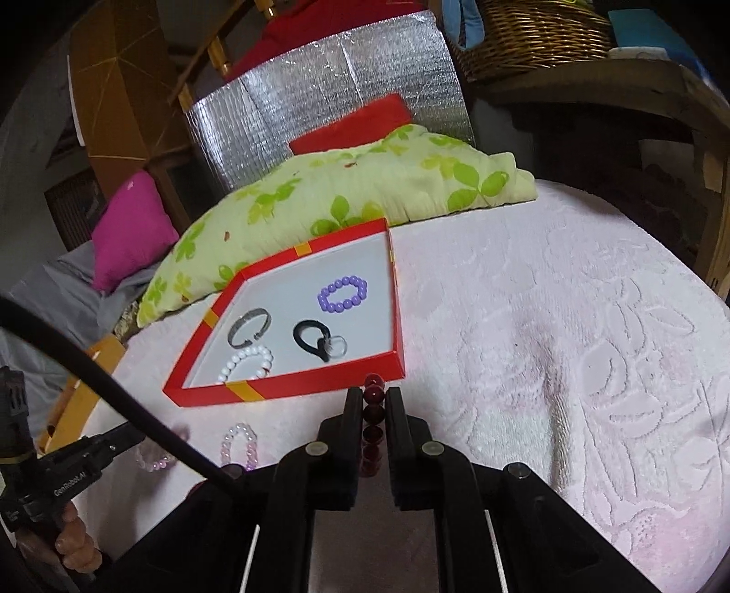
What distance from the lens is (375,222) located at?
0.395m

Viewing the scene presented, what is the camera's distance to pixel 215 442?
0.692ft

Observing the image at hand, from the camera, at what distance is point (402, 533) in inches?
4.83

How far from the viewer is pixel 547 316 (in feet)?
0.679

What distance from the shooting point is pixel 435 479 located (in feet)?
0.226

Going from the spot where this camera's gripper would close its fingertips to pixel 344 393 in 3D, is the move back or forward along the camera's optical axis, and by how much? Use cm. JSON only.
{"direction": "forward", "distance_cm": 8.4}

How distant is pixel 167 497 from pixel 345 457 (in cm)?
24.4

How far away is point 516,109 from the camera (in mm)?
658

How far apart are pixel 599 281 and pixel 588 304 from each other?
0.044 meters

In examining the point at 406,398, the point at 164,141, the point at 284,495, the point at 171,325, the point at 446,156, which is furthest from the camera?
the point at 164,141

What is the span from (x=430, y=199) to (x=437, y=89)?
0.637m

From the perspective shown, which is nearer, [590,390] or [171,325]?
[590,390]

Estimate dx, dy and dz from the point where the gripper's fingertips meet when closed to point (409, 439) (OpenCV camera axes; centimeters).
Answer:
(1.1, 0.2, -4.6)

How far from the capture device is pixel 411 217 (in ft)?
1.374

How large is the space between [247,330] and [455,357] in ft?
0.810

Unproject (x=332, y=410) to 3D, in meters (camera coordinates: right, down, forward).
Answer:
(-0.029, 0.068, 0.204)

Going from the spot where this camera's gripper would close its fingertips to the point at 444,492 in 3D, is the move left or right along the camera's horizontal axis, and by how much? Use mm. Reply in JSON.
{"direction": "right", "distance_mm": 17}

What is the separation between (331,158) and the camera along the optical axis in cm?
59.4

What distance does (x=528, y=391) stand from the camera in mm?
165

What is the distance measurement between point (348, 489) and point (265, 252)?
1.474ft

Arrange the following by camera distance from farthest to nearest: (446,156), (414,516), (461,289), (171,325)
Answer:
1. (171,325)
2. (446,156)
3. (461,289)
4. (414,516)

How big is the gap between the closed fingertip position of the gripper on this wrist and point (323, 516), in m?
0.091

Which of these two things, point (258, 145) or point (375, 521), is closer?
point (375, 521)

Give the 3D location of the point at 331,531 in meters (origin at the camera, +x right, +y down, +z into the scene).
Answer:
(-0.023, 0.127, 0.133)

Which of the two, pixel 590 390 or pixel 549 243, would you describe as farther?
pixel 549 243

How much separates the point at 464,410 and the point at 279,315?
0.239 meters

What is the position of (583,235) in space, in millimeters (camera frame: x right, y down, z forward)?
(279, -113, 276)
